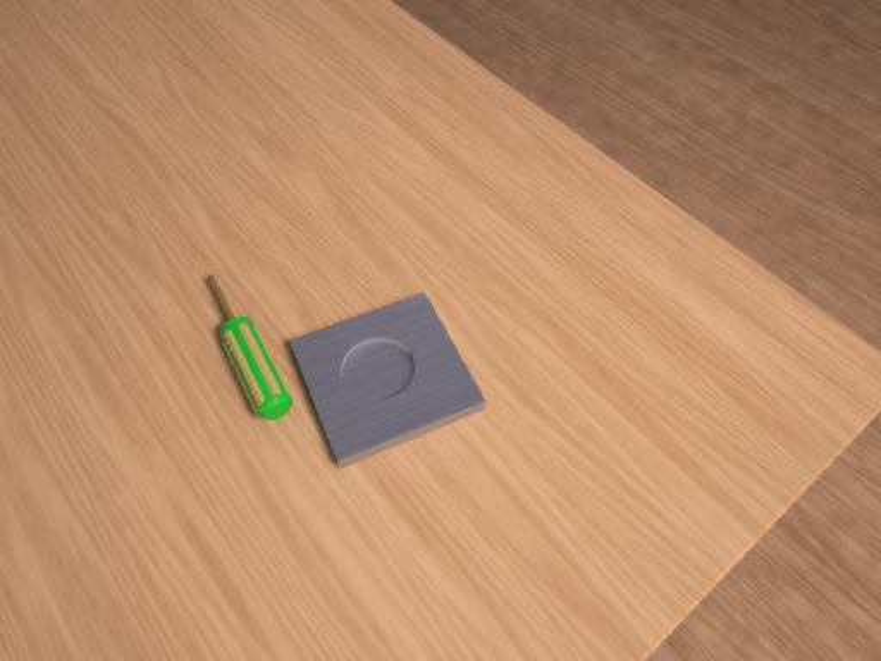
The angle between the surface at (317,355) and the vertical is 90°.
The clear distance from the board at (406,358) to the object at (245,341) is 0.4in.
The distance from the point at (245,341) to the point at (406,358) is 3.9in.
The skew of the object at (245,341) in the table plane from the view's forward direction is 31°.
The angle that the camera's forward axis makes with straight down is 34°.
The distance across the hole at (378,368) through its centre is 1.8in.
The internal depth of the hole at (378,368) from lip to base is 0.2in.
